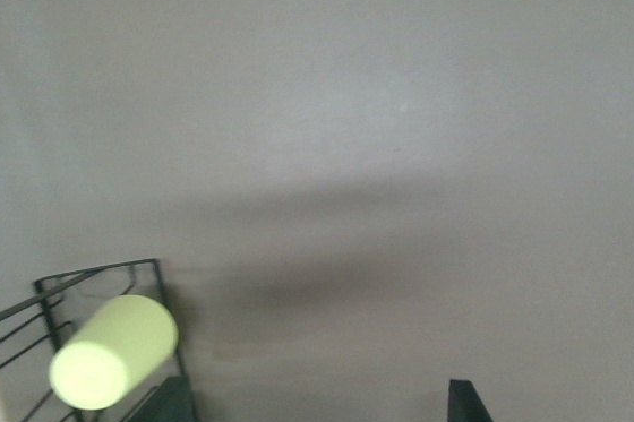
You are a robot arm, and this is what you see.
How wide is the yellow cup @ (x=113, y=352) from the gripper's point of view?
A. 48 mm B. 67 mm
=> B
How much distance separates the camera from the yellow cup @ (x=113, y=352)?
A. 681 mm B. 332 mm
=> B
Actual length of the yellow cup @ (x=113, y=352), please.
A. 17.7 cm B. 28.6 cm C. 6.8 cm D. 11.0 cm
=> D
